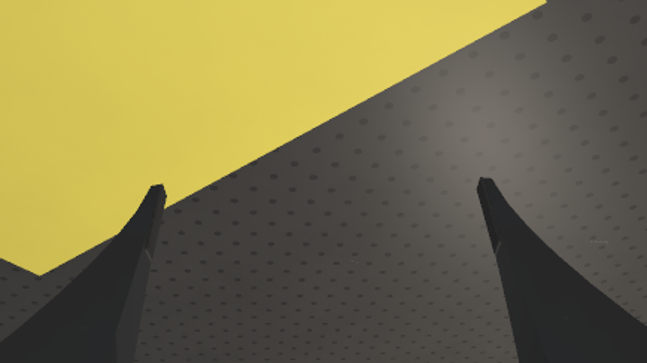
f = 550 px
What forward advance puts the fingertips level with the surface at (243, 211), in m?

0.115 meters

For alignment with the surface at (243, 211), what lateral step should the arm take, in m?

0.045 meters left

What is the distance that the fingertips are from the surface at (81, 216), in m?

0.246 meters

